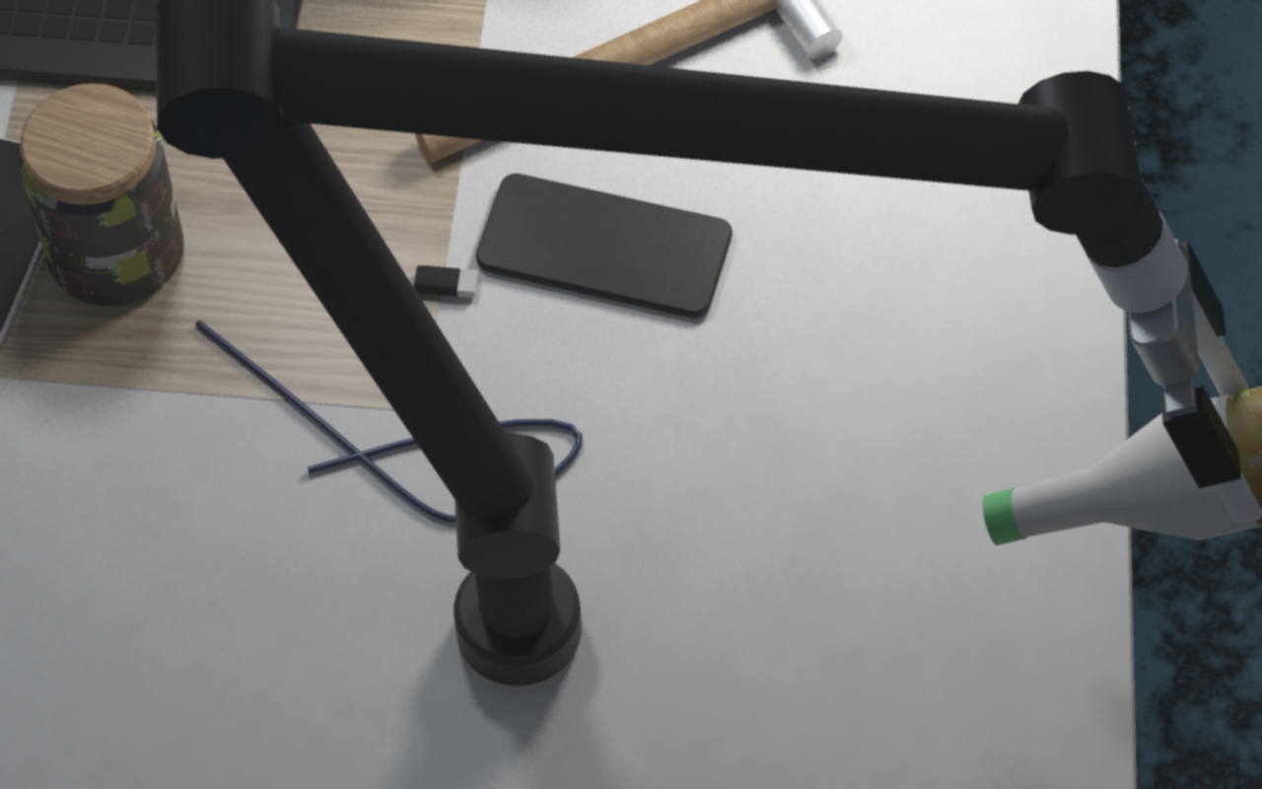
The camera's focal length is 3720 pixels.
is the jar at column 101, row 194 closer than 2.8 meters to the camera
yes
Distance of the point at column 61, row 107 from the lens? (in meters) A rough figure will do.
The point at column 61, row 107 sits about 2.2 meters away.
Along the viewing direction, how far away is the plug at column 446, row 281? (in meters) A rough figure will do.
It's roughly 2.3 meters from the lens.
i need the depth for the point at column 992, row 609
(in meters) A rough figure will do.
About 2.2 meters from the camera.
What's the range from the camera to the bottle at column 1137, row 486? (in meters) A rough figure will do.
Depth: 2.1 meters.
